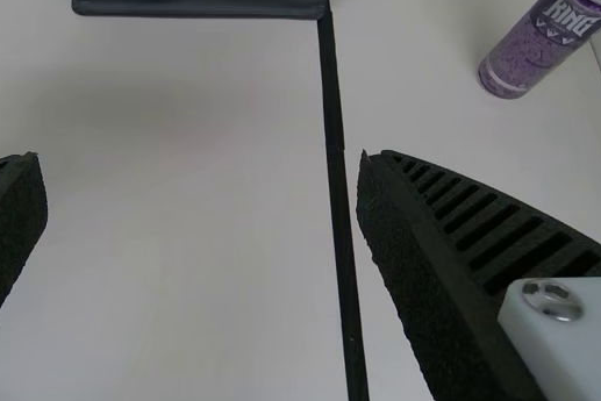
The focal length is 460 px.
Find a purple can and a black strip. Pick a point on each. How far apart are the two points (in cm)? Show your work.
Purple can: pixel (567, 14), depth ~ 38.4 cm
Black strip: pixel (356, 371), depth ~ 38.8 cm
Difference in the image plane ~ 35.4 cm
Depth difference = 38.8 - 38.4 = 0.4 cm
Distance = sqrt(difference in the image plane**2 + depth difference**2) = sqrt(35.4**2 + 0.4**2) = 35.4 cm
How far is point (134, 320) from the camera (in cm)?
40.3
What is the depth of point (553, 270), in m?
0.071
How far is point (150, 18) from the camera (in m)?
0.539
